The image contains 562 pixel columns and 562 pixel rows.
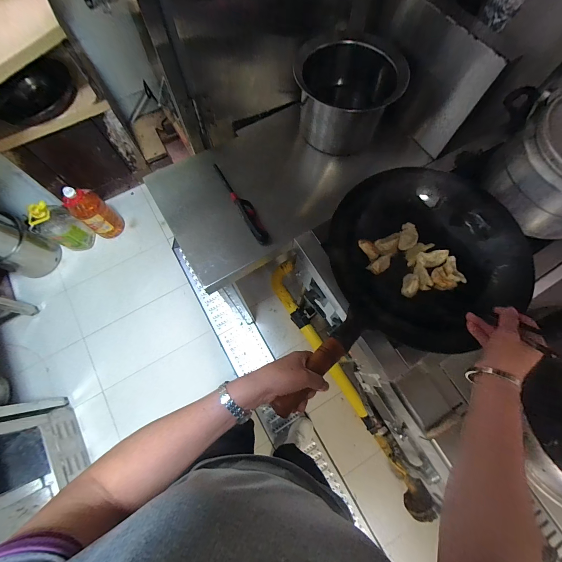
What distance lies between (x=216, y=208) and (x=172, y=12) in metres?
0.381

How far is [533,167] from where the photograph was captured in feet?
1.855

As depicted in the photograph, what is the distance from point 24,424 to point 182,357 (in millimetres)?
598

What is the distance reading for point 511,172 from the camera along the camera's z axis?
604mm

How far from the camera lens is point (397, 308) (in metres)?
0.635

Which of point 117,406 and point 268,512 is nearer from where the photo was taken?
point 268,512

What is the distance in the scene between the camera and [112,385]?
1.274 meters

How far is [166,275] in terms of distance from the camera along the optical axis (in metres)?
1.464

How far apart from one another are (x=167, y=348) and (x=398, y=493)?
120.7cm

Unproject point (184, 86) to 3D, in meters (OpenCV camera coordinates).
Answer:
(-0.233, -0.470, 0.649)

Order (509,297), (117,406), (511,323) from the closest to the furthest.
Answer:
1. (511,323)
2. (509,297)
3. (117,406)

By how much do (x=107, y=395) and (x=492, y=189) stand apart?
165.7cm

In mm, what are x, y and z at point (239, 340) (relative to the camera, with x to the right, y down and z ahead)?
(-213, 303, 1365)

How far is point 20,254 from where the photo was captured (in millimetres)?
1284

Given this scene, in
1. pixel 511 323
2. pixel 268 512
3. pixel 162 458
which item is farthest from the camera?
pixel 511 323

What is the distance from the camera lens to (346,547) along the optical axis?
0.688 feet

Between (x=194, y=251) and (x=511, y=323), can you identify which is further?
(x=194, y=251)

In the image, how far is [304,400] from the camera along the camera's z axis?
406 mm

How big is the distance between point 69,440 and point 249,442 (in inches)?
31.80

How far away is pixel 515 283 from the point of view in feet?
1.715

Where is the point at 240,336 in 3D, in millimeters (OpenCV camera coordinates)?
(-204, 281, 1366)

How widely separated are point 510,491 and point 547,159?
1.986ft

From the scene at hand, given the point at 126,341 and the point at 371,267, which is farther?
the point at 126,341
